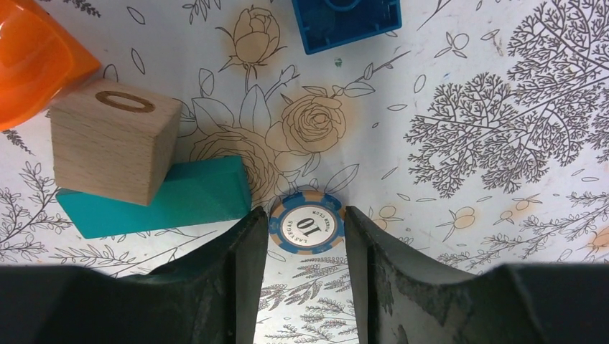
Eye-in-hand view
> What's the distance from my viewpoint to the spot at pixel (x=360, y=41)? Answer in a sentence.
The range from the camera to the spot at pixel (x=360, y=41) is 4.4 in.
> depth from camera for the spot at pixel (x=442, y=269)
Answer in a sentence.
The spot at pixel (x=442, y=269) has a depth from the camera of 2.9 in.
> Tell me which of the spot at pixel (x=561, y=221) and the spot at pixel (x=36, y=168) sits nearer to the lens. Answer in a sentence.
Weighing the spot at pixel (x=561, y=221) against the spot at pixel (x=36, y=168) for camera distance, the nearer is the spot at pixel (x=36, y=168).
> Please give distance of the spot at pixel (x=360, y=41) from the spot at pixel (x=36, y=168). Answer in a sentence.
The distance from the spot at pixel (x=360, y=41) to the spot at pixel (x=36, y=168) is 5.6 in.
